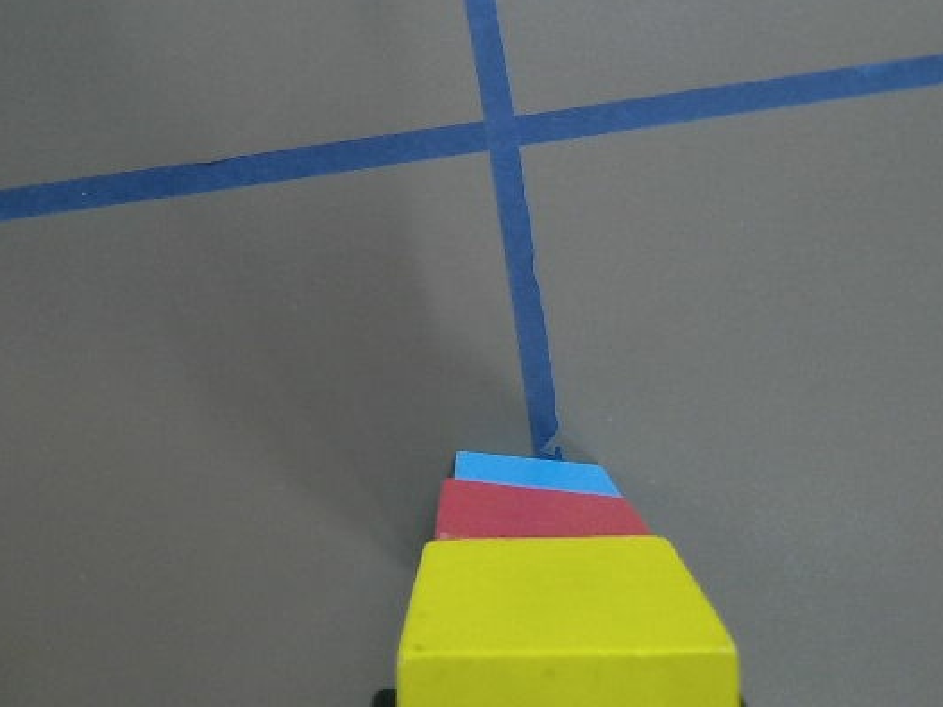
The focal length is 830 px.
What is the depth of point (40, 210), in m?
0.268
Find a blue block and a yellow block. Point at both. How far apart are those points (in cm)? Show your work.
Blue block: pixel (559, 475), depth ≈ 25.9 cm
Yellow block: pixel (591, 621), depth ≈ 13.8 cm
Gap in the image plane ≈ 0.5 cm
Depth gap = 25.9 - 13.8 = 12.1 cm
Distance = √(gap in the image plane² + depth gap²) = √(0.5² + 12.1²) = 12.1 cm
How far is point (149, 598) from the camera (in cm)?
27.2
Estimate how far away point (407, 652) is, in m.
0.130
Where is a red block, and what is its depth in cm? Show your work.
Position in the image: (475, 509)
Edges: (439, 508), (632, 508)
Size in the image = 632 - 439 = 193 px
True size ≈ 5.1 cm
Depth = focal length × true size / size in the image = 830 × 5.1 / 193 = 21.9 cm
